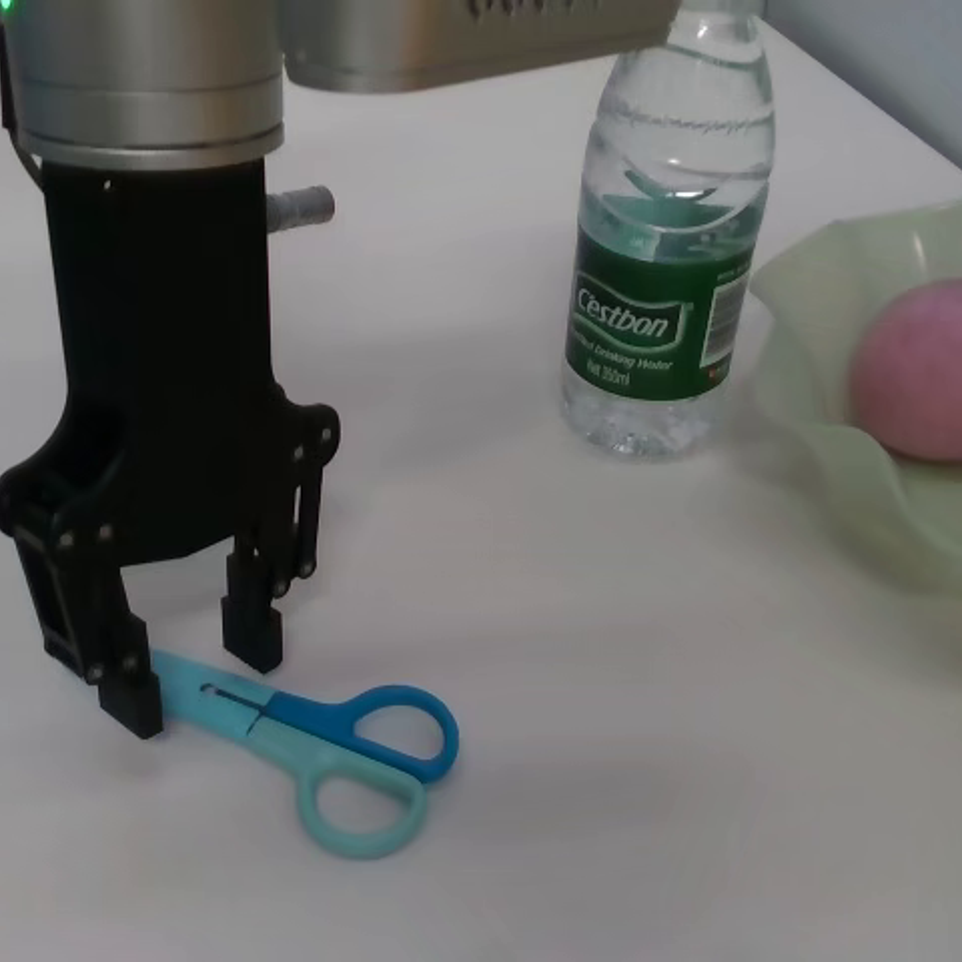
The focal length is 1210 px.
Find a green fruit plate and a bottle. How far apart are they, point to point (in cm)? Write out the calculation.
Green fruit plate: at (876, 504), depth ≈ 37.8 cm
Bottle: at (666, 263), depth ≈ 39.2 cm
Difference in the image plane ≈ 9.9 cm
Depth difference = 39.2 - 37.8 = 1.4 cm
Total distance = sqrt(difference in the image plane^2 + depth difference^2) = sqrt(9.9^2 + 1.4^2) = 10.0 cm
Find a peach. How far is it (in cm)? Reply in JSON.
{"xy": [950, 369], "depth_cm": 41.1}
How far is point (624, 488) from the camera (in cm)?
43.5
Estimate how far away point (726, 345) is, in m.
0.423
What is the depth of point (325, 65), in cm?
26.0
